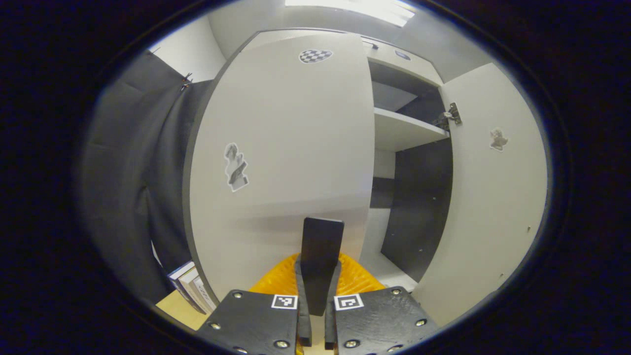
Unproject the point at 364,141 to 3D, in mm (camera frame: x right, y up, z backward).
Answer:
(55, 48, -164)

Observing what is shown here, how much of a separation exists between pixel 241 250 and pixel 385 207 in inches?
17.75

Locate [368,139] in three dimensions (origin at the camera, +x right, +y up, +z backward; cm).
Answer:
(6.0, 5.1, -16.5)

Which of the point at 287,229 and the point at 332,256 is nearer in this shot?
the point at 332,256

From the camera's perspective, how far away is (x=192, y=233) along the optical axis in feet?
0.474

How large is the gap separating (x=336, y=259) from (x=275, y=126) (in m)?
0.159

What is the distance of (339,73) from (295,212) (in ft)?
0.684

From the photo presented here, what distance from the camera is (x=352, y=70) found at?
169 millimetres

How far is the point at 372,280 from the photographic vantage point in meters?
0.084

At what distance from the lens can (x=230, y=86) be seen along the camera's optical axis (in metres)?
0.152

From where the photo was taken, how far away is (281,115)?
6.19 inches

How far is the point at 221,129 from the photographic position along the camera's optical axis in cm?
15.1

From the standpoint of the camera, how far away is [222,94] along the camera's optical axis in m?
0.151

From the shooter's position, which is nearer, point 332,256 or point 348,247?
point 332,256

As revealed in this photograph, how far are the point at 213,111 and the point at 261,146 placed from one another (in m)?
0.091

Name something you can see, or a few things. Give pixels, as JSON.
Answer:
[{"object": "pale shelf", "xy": [401, 133]}]

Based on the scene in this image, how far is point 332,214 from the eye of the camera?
0.157 meters
